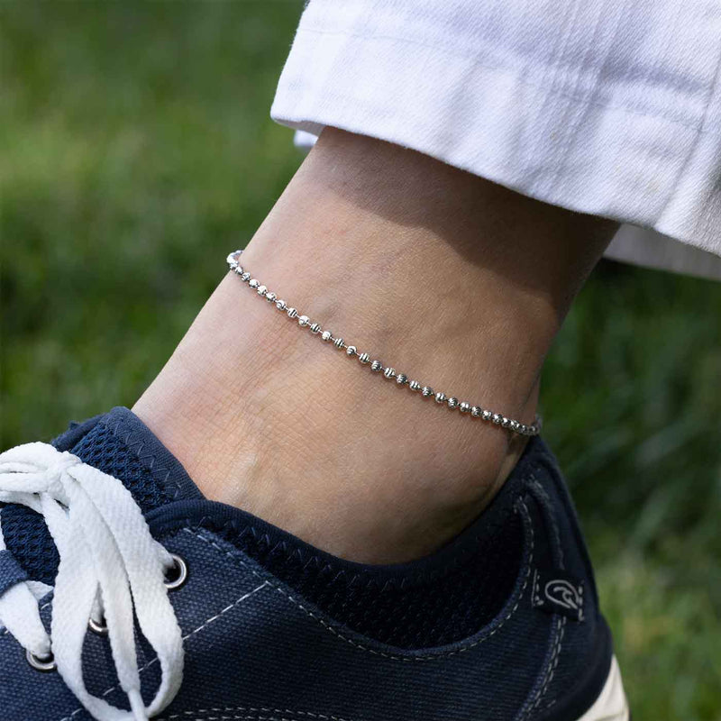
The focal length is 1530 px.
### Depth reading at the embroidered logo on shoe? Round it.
The depth is 39 centimetres.

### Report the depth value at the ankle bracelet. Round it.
It's 34 centimetres away.

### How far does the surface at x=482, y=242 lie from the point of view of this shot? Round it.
Maybe 34 centimetres.

